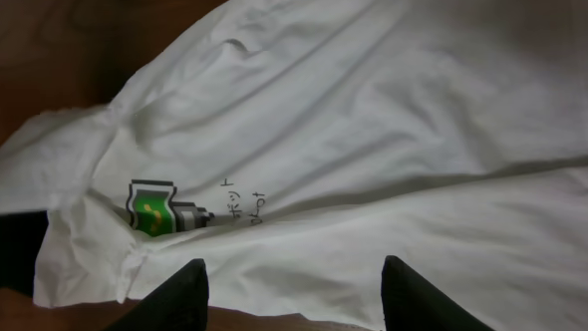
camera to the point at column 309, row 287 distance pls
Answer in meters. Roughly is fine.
Roughly 0.28 meters
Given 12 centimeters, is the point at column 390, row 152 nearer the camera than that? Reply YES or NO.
NO
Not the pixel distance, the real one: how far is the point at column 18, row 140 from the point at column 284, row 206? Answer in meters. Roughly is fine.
Roughly 0.26 meters
